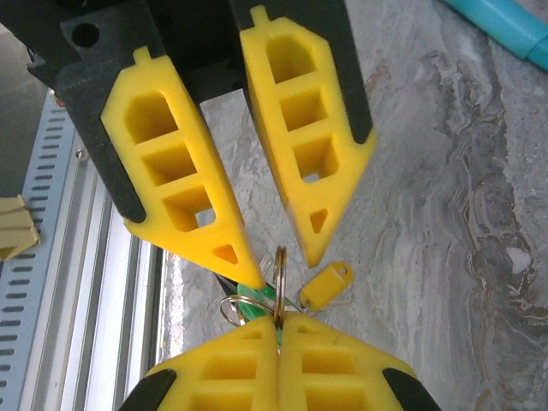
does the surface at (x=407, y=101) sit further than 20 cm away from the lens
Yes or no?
Yes
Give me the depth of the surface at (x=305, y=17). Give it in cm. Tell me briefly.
The depth is 7.8 cm.
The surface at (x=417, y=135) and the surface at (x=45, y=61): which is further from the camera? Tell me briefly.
The surface at (x=417, y=135) sits farther back.
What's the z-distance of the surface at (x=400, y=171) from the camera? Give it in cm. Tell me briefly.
I'd estimate 30.3 cm.
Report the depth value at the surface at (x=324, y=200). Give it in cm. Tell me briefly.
8.6 cm or so.
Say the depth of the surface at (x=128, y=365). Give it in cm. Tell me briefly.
It's roughly 25.3 cm from the lens.
